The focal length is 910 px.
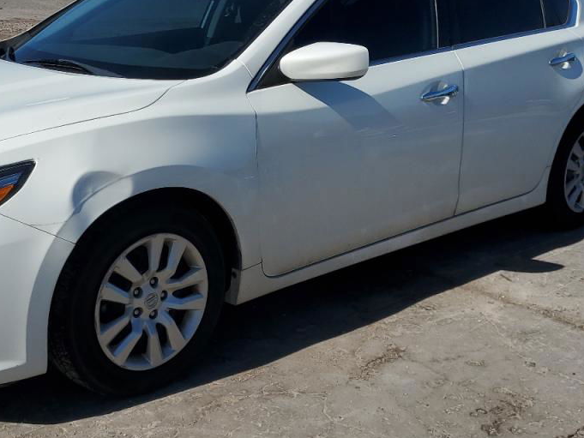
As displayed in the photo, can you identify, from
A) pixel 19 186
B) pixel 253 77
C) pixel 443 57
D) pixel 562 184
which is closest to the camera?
pixel 19 186

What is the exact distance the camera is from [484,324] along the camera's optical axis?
4.19 metres

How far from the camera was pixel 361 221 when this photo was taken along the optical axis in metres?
3.97

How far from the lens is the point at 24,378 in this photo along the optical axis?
299cm

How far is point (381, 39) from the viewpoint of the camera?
13.4 feet

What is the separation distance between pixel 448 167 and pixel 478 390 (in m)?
1.15

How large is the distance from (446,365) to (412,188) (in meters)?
0.82

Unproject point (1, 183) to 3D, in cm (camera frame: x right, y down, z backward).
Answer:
(-93, -11, -283)

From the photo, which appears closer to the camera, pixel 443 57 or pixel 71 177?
pixel 71 177

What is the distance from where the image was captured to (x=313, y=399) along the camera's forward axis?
3437mm

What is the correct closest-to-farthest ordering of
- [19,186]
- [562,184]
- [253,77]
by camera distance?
1. [19,186]
2. [253,77]
3. [562,184]

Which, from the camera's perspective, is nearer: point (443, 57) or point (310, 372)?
point (310, 372)

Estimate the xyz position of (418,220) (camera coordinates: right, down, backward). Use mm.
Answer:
(581, 5, -4293)

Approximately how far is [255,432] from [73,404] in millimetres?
685

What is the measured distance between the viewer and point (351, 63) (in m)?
3.52

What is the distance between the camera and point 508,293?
180 inches

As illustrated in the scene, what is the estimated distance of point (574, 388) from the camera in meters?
3.65

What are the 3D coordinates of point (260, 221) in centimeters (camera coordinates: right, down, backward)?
(-12, 1, -354)

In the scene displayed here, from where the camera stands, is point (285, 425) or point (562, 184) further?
point (562, 184)

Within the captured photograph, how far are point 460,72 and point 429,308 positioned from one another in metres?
1.11

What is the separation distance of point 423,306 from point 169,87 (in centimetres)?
172

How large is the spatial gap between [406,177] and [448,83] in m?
0.50

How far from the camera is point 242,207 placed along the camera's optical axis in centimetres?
345
